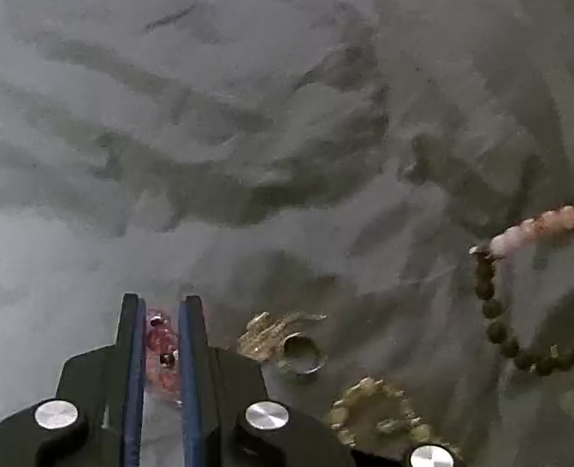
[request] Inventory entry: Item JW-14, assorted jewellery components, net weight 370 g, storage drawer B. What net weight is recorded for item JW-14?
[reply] 370 g
[request] How far is the spot at (168, 99) from pixel (354, 371)?
[reply] 16.4 centimetres
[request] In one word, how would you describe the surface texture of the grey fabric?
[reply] Wrinkled
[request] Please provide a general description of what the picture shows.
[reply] The picture shows a dark two-fingered gripper above a grey cloth on which several pieces of jewellery are lying.
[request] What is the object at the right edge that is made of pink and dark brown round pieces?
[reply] It is a string of beads that resembles a bracelet.
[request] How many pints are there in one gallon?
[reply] Eight pints
